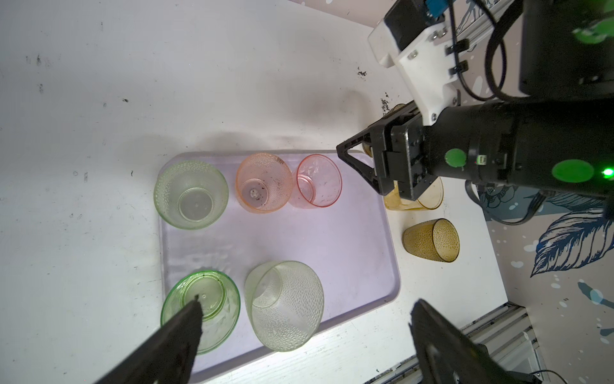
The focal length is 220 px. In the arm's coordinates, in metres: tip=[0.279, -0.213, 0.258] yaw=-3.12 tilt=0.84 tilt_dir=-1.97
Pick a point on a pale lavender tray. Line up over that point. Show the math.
Pale lavender tray: at (337, 237)
Where the gripper would land: (232, 272)
Offset right in the image ≈ 0.176 m
Offset up in the image ≈ 0.048 m
Image right, in the arm's axes = (cos(yaw), sin(yaw)) = (cos(-3.12), sin(-3.12)) = (-1.000, -0.022)
Image up, in the arm's axes = (-sin(yaw), cos(yaw)) = (0.022, -1.000)
Move = offset right × image right + offset up × image up = 0.176 × (-1.000, -0.022) + 0.048 × (0.022, -1.000) = (-0.175, -0.052) m
Goal = tip + move = (0.279, -0.213) + (-0.175, -0.052) = (0.104, -0.265) m
Length of the move = √((-0.175)² + (-0.052)²) = 0.183 m
Lined up to begin with (within 0.02 m)? 0.183 ≥ 0.02, so no
